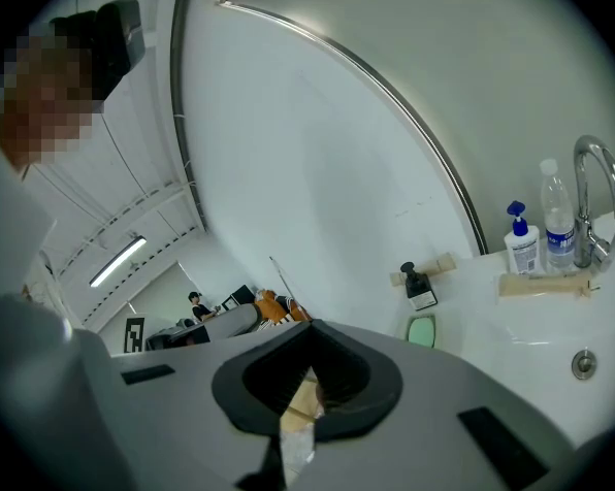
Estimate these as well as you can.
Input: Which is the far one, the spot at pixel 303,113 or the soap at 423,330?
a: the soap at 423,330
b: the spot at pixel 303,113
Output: b
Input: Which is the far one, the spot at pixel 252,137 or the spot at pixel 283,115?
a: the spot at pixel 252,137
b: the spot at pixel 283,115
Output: a
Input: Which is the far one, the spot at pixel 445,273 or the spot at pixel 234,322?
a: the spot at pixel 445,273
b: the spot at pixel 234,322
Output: a
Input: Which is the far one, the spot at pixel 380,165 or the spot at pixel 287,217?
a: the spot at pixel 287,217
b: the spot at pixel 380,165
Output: a
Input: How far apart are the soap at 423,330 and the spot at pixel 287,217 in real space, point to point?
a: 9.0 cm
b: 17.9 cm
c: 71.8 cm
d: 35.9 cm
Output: c
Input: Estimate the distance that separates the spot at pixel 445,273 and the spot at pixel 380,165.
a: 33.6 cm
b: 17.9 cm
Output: a
